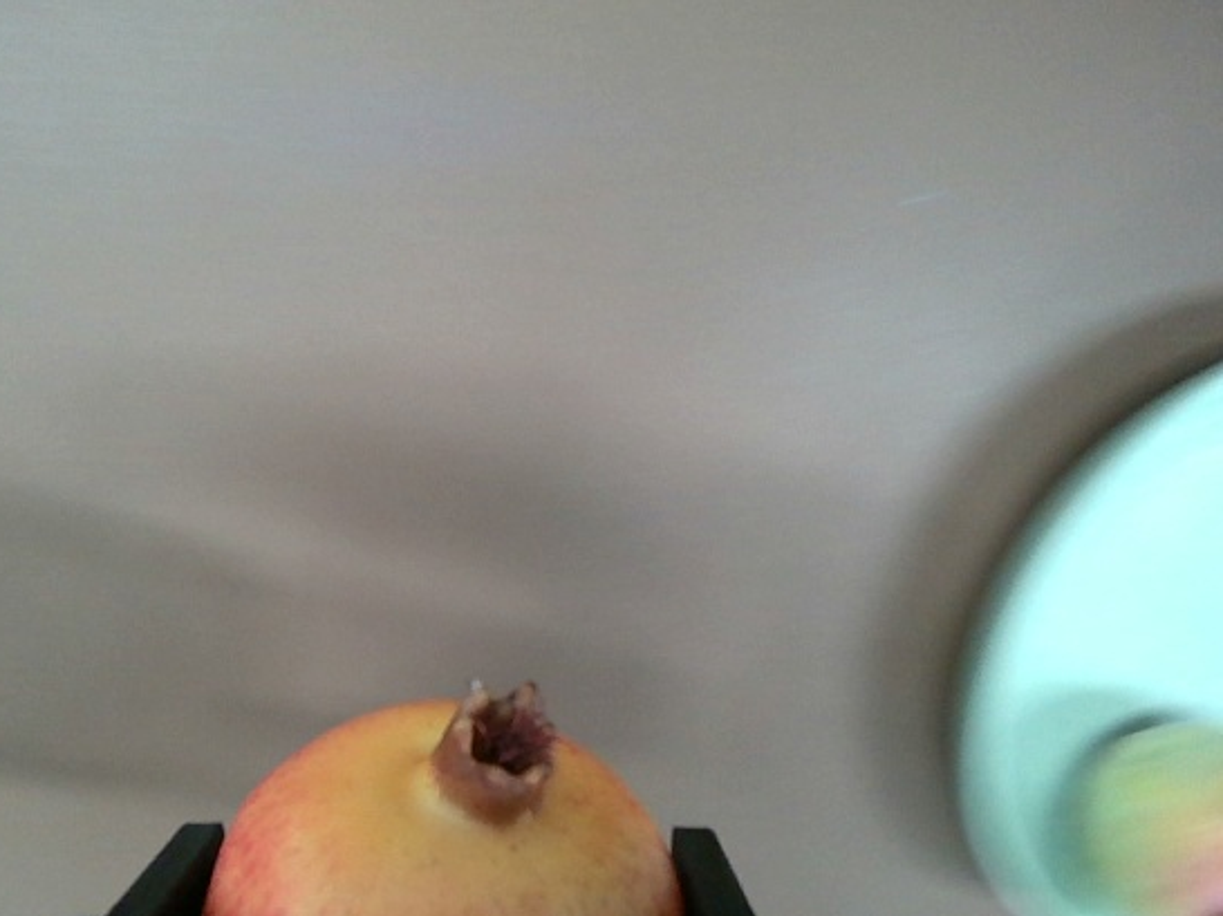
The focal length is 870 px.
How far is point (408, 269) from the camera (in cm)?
21.4
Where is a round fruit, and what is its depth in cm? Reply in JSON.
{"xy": [449, 901], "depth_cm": 11.1}
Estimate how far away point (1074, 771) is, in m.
0.295
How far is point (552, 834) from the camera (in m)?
0.122
